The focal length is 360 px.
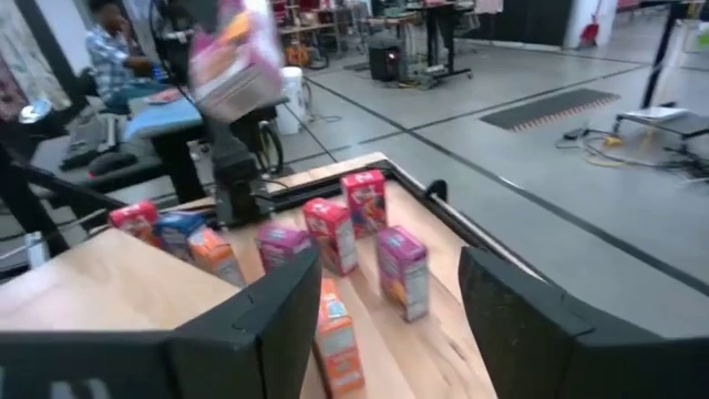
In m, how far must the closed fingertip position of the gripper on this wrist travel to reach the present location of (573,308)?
0.051

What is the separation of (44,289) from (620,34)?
7.817 meters

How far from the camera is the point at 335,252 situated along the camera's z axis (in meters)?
0.604

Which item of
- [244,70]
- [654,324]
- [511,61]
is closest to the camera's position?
[244,70]

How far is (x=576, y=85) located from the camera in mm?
4197

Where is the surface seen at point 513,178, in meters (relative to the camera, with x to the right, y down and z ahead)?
(1.107, -0.159, 2.577)

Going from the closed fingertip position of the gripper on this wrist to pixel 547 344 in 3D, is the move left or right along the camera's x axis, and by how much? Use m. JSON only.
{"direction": "right", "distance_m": 0.024}

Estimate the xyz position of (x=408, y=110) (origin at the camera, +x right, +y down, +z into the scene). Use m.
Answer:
(0.568, -1.044, 4.148)

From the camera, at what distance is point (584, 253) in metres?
1.850

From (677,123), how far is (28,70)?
21.523ft

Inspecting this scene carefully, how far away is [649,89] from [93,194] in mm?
3793

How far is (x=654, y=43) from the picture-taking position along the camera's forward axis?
529.9 cm

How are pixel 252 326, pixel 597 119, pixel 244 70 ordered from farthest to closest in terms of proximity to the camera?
pixel 597 119 → pixel 244 70 → pixel 252 326

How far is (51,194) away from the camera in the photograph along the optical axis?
65.9 centimetres

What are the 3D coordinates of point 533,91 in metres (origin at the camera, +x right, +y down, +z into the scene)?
(2.064, -1.298, 4.238)

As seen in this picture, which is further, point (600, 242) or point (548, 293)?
point (600, 242)

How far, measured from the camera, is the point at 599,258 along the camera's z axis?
5.903 feet

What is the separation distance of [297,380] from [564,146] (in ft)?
10.933

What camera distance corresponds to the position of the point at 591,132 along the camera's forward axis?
3097 mm

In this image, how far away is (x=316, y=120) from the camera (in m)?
4.199

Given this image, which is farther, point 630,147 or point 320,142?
point 320,142

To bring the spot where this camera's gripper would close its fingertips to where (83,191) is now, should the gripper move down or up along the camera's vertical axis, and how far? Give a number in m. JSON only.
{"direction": "up", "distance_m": 0.037}

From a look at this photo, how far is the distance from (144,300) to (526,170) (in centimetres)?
272.7

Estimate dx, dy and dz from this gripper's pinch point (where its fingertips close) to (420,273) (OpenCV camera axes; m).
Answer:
(0.073, 0.079, 0.380)

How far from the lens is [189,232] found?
0.601 meters

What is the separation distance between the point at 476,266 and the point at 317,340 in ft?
1.088
